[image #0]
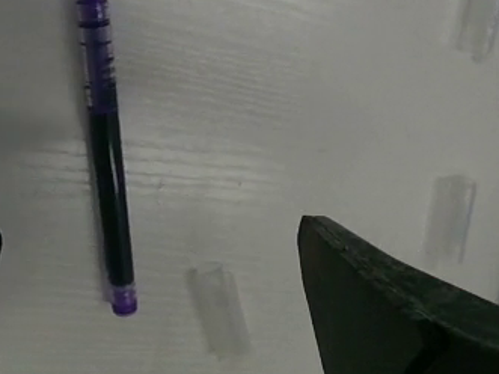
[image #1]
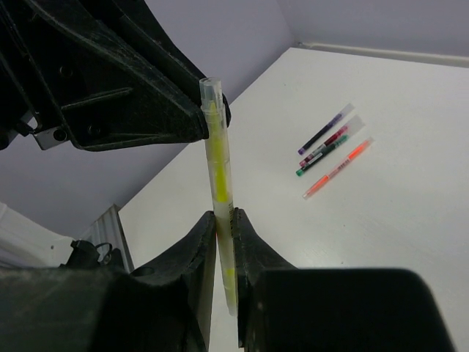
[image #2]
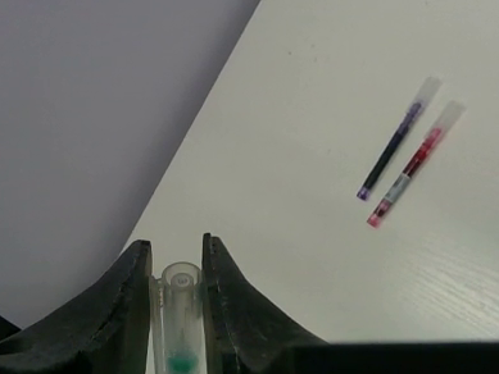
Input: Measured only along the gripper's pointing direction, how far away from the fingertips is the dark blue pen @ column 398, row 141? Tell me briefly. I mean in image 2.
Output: 27.1 cm forward.
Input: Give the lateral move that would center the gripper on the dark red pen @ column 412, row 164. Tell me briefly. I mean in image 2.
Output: That's 21.1 cm to the right.
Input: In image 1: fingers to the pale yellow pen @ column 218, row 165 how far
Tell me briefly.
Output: Around 3.6 cm to the pale yellow pen @ column 218, row 165.
